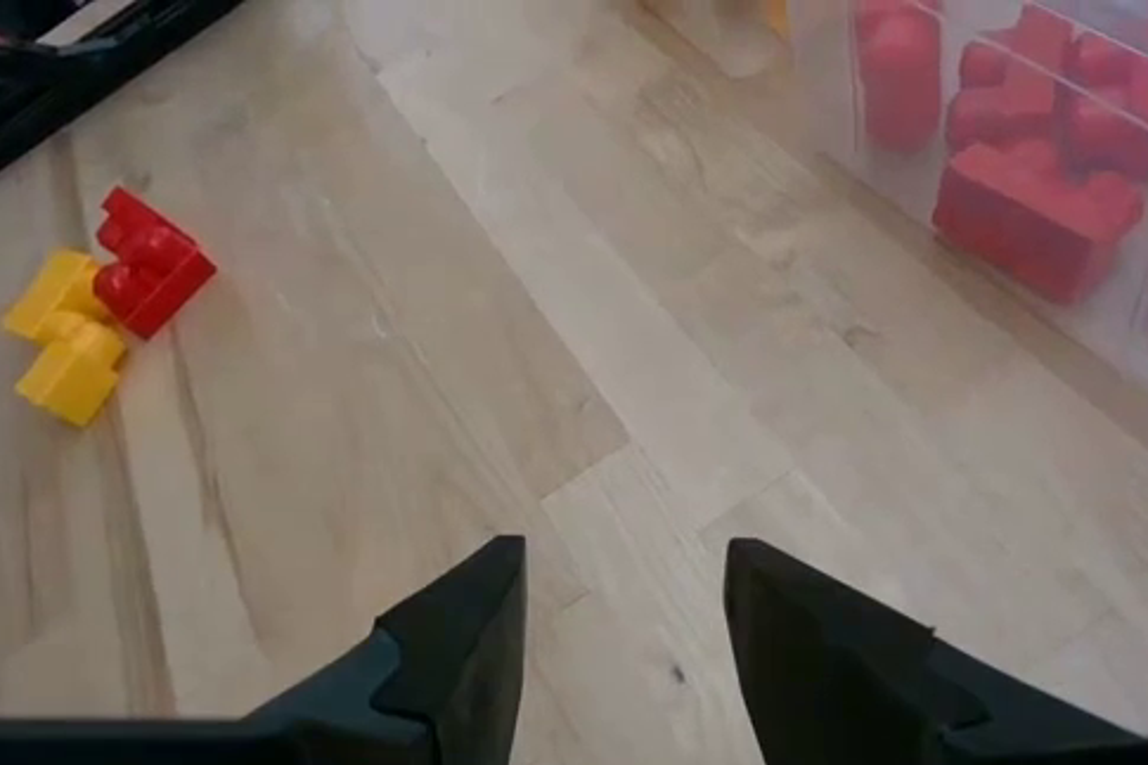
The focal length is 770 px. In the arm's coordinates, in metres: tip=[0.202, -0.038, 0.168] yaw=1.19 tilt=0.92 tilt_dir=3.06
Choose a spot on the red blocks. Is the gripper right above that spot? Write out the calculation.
Red blocks: pixel (152, 256)
Spot straight below the gripper: (789, 729)
Error right in the image ≈ -0.324 m
Error up in the image ≈ 0.274 m
Image right, in the arm's axes = (cos(yaw), sin(yaw)) = (cos(1.19), sin(1.19)) = (0.372, 0.928)
Image up, in the arm's axes = (-sin(yaw), cos(yaw)) = (-0.928, 0.372)
Move = error right × image right + error up × image up = -0.324 × (0.372, 0.928) + 0.274 × (-0.928, 0.372) = (-0.375, -0.199) m
New position = tip + move = (0.202, -0.038) + (-0.375, -0.199) = (-0.173, -0.237) m
Length of the move = √((-0.375)² + (-0.199)²) = 0.425 m
Lined up (within 0.02 m)? 0.425 ≥ 0.02, so no
